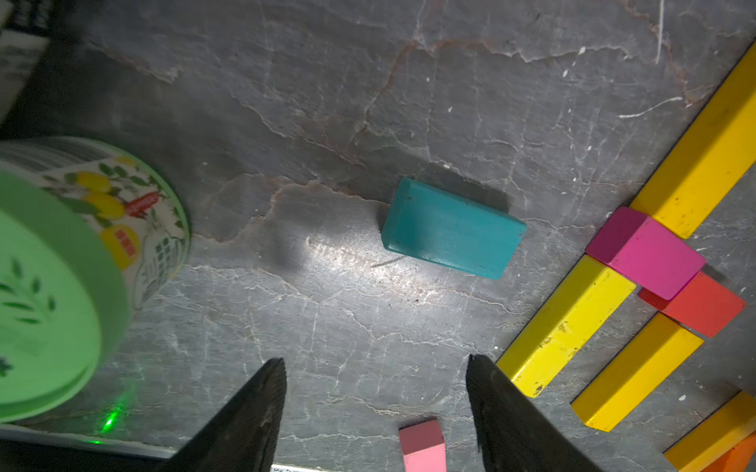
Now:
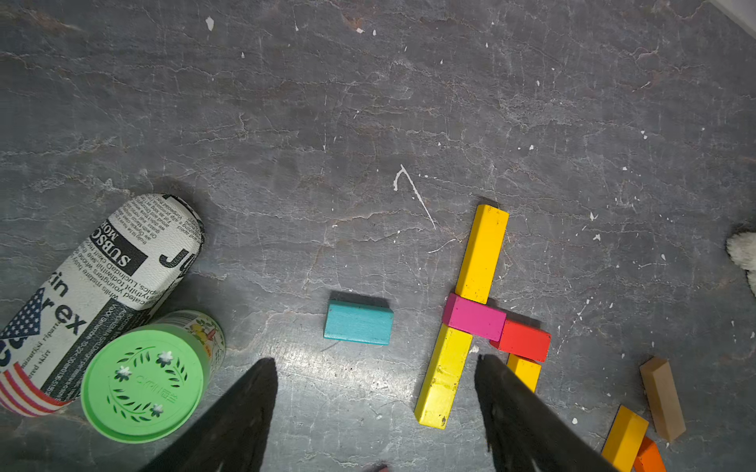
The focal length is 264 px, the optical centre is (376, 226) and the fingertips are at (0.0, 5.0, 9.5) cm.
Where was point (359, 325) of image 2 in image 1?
[457, 238]
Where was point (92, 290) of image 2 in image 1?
out of view
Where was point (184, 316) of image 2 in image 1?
[61, 149]
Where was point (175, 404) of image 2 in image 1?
[40, 360]
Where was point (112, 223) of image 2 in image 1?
out of view
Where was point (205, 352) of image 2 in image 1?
[111, 248]
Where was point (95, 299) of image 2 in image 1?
out of view
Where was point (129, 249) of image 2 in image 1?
out of view
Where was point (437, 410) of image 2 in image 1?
[535, 376]
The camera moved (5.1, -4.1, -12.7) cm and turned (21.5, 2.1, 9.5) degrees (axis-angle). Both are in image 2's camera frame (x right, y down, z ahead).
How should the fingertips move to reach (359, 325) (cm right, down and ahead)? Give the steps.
In image 1: (457, 238)
Lens distortion: small
Corrected for the turn = (457, 238) rotated by (-21.5, -2.1, -9.5) degrees = (462, 328)
Shift in x = 462 - 359 = 103 px
Pixels from centre = 462 - 376 = 86 px
Depth = (focal length * move right - pixels from centre * move ahead) / shift = (264 * 5.1 - 86 * (-12.7)) / 103 = (1346.4 - (-1092.2)) / 103 = 2438.6 / 103 = 23.7 cm
Right of the camera ~ -1.6 cm
Down from the camera ~ 8.3 cm
From the fingertips = (right, down, depth) - fingertips = (-1.6, 8.3, 23.7) - (0.0, 5.0, 9.5) = (-1.6, 3.3, 14.2) cm
Is that point where the fingertips would close? no
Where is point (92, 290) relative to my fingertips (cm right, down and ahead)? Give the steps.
In image 1: out of view, so can't triangulate
Estimated depth ~ 17.5 cm
Right of the camera ~ -18.9 cm
Down from the camera ~ 4.0 cm
From the fingertips = (right, down, depth) - fingertips = (-18.9, 4.0, 17.5) - (0.0, 5.0, 9.5) = (-18.9, -1.0, 8.0) cm
Is that point where the fingertips would close? no
